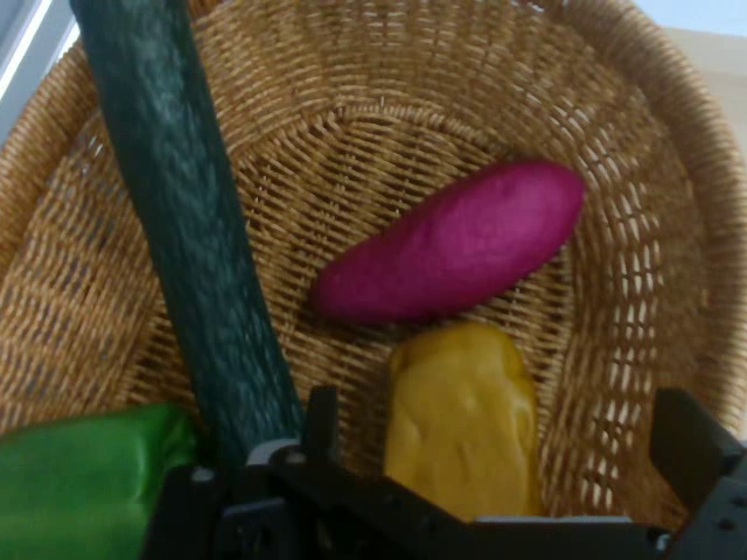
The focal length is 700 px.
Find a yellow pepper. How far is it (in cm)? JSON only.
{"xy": [466, 408], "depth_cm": 23.8}
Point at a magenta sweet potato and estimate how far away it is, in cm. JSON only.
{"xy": [454, 246], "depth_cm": 26.1}
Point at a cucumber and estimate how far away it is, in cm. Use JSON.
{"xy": [187, 235], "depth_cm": 23.3}
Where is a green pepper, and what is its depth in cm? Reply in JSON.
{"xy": [93, 477], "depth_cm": 23.6}
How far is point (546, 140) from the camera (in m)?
0.294
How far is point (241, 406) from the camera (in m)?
0.240
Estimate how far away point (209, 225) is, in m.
0.235
